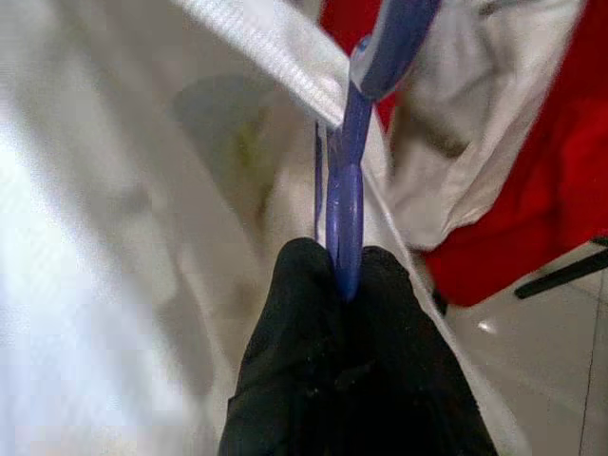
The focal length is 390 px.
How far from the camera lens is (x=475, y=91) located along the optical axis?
0.358 m

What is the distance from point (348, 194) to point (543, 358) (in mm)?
1021

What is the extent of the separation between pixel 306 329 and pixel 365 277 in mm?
20

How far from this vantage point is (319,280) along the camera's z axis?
74mm

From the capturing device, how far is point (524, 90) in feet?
1.000

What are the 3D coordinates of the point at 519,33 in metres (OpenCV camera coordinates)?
(0.167, -0.147, 0.292)

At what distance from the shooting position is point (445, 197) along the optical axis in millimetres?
436

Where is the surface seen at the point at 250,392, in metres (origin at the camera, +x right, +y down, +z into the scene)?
(-0.008, 0.026, 0.059)

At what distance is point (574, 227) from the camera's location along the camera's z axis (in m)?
0.416

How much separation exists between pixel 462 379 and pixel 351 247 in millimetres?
31

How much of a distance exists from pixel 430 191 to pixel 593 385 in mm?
768

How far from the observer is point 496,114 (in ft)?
1.112

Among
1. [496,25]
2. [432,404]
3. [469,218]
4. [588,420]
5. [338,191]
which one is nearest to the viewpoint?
[432,404]

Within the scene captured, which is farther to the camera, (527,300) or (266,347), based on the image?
(527,300)

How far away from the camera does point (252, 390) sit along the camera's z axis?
5.9 cm

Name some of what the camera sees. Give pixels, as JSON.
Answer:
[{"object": "hanger", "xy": [346, 191]}]

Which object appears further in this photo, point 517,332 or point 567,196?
point 517,332

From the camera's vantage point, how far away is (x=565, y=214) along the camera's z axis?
0.412 metres
